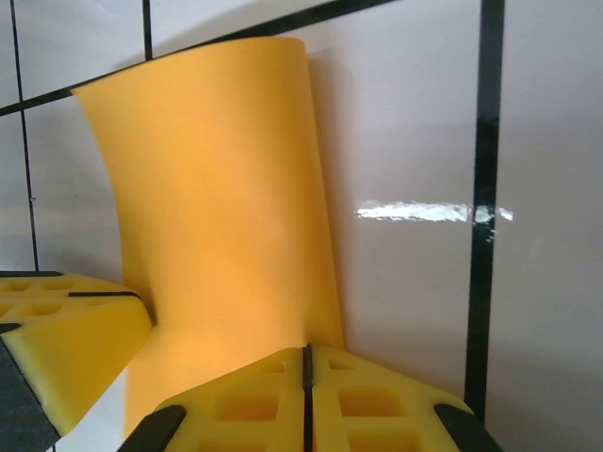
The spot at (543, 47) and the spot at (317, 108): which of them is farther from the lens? The spot at (317, 108)
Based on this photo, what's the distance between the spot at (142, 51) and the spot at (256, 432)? About 11.8cm
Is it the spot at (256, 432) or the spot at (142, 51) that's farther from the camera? The spot at (142, 51)
